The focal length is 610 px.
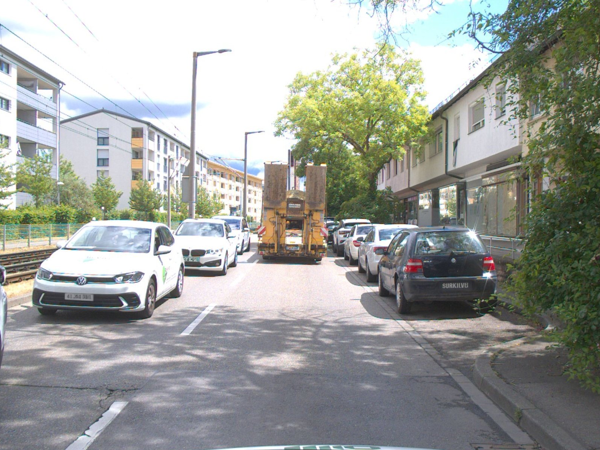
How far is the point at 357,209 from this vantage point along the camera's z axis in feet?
111

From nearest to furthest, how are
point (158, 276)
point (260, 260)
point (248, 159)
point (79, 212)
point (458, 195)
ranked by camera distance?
point (158, 276) → point (260, 260) → point (458, 195) → point (79, 212) → point (248, 159)

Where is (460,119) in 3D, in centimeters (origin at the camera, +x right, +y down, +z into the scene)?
(743, -464, 2802)

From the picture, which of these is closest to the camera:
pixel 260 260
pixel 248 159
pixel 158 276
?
pixel 158 276

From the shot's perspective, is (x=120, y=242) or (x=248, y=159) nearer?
(x=120, y=242)

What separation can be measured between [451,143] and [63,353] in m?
25.4

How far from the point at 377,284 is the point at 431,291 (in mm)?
5546

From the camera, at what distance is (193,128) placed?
31.0 m

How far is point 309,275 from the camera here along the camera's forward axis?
17886mm

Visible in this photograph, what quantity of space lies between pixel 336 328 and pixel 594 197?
4.30 m

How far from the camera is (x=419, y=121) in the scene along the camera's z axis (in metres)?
30.3

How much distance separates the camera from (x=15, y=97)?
158 ft

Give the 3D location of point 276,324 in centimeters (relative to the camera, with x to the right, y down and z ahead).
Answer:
(-35, 144, 916)

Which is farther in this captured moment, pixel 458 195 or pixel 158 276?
pixel 458 195

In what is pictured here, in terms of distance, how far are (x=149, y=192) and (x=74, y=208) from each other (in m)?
22.0

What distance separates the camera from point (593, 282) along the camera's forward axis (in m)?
5.20

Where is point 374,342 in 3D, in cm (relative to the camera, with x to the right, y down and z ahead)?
(98, 149, 805)

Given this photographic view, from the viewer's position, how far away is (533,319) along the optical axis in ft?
19.4

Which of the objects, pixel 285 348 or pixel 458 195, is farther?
pixel 458 195

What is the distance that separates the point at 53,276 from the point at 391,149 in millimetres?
27318

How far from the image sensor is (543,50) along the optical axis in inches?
213

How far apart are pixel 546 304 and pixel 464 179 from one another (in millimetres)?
25032

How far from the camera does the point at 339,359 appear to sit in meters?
7.02
